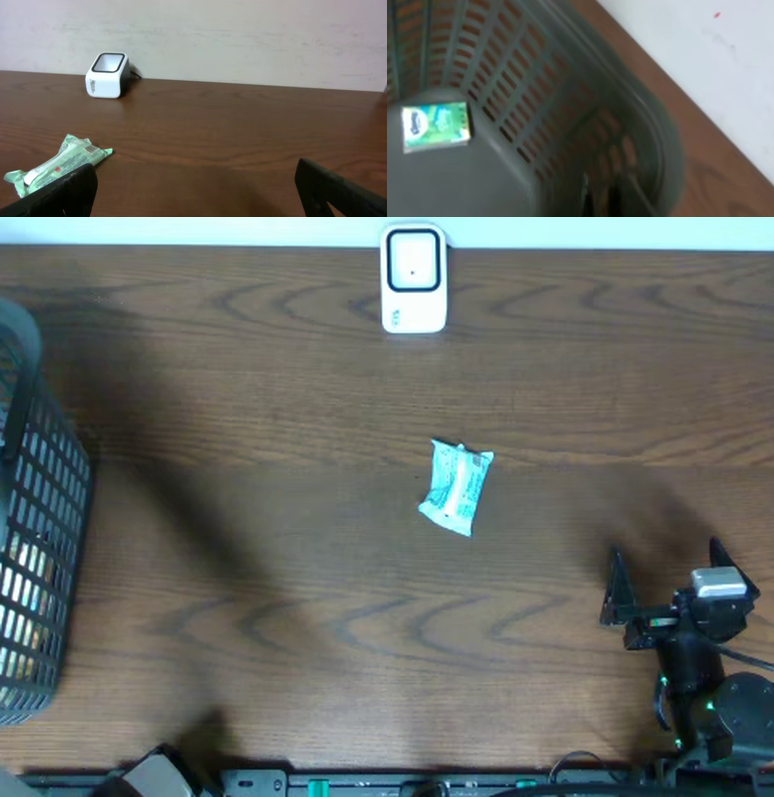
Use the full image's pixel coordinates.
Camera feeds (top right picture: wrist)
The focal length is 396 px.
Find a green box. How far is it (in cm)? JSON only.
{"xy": [434, 128], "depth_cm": 48.4}
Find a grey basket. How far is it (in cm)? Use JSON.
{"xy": [592, 51], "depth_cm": 34.8}
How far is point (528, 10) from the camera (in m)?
0.367
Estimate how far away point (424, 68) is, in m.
0.462
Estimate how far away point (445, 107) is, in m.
0.502
